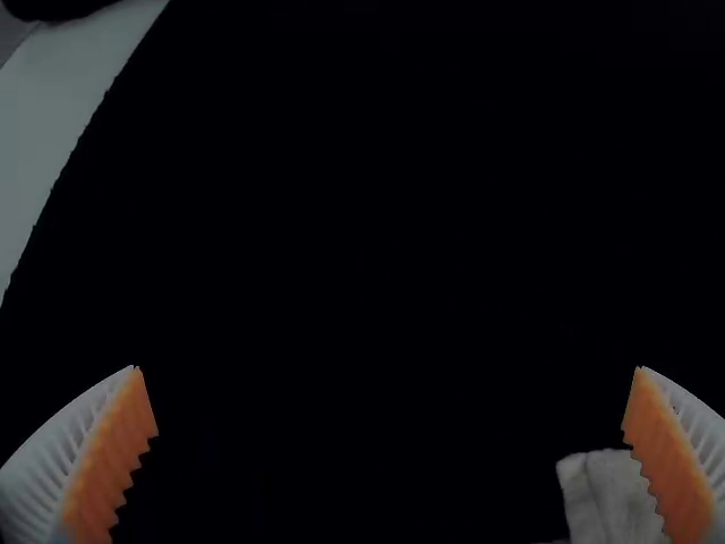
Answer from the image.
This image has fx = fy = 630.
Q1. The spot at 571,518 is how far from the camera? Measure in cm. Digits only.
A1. 23.4

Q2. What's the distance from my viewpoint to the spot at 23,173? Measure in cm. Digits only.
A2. 40.5

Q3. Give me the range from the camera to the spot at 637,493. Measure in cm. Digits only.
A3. 23.9

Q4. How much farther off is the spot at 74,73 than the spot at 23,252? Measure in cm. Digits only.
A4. 17.1

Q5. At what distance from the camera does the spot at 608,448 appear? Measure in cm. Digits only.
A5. 26.1

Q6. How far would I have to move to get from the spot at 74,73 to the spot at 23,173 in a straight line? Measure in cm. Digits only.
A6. 15.7

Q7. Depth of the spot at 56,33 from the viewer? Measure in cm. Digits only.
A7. 57.8

